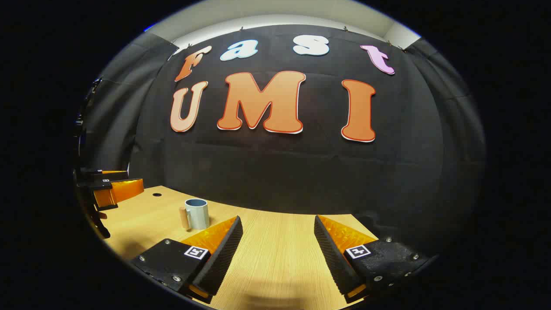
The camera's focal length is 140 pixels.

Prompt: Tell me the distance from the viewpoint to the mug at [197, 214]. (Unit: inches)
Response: Estimated at 13.7 inches.

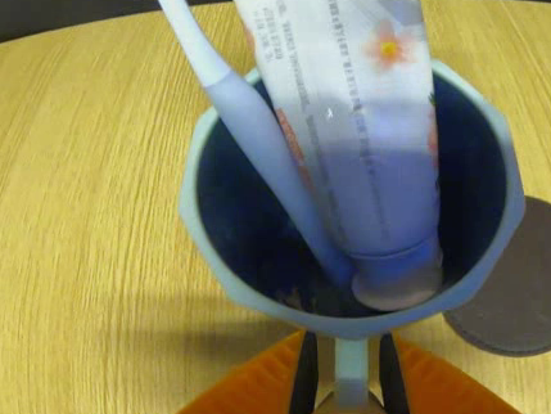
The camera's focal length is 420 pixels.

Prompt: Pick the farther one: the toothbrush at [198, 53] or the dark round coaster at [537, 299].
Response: The dark round coaster is further away.

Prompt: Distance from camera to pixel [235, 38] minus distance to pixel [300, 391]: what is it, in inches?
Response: Roughly 8.2 inches.

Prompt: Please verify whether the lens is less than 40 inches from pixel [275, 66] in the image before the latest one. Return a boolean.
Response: True

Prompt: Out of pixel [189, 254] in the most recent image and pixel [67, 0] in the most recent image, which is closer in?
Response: It's pixel [189, 254] in the most recent image.

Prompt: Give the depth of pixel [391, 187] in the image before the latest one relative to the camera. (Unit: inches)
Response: Pixel [391, 187] in the image before the latest one sits about 18.2 inches away.

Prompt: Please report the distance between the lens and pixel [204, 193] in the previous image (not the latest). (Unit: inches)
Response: Maybe 24.5 inches.

